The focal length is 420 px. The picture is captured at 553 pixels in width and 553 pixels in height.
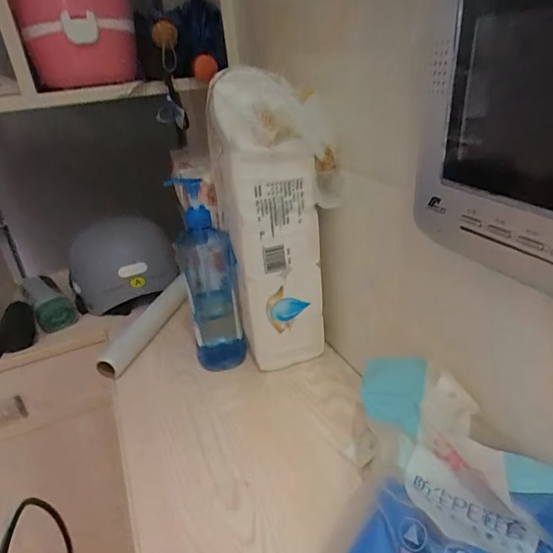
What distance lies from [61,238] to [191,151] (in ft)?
1.856

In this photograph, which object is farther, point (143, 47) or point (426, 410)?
point (143, 47)

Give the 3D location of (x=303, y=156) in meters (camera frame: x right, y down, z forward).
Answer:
(0.031, -0.138, 0.484)

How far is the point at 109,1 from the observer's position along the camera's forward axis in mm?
646

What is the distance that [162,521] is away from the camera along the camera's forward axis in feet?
1.423

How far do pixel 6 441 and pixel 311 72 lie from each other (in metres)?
0.823

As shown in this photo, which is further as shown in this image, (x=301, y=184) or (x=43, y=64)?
(x=43, y=64)

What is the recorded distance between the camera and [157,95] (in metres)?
0.663

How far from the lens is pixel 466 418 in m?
0.395

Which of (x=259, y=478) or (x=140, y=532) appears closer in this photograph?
(x=140, y=532)

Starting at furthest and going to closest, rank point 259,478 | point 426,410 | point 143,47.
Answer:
point 143,47 → point 259,478 → point 426,410

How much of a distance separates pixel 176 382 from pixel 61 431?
1.109ft

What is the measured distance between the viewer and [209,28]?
0.695 metres

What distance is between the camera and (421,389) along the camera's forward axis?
0.415 m

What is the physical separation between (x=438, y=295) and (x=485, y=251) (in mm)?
382

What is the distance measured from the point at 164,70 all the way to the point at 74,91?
0.147 metres

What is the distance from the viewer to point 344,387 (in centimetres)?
58.6

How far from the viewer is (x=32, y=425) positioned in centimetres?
78.3

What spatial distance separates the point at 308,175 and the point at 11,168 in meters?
1.043

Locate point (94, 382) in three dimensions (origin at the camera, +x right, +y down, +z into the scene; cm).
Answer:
(-34.8, 20.2, 80.3)

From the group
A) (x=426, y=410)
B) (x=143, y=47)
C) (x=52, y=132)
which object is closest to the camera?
(x=426, y=410)

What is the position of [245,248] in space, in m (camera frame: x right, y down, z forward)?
(-0.040, -0.035, 0.535)

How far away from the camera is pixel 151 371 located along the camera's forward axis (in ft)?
2.166
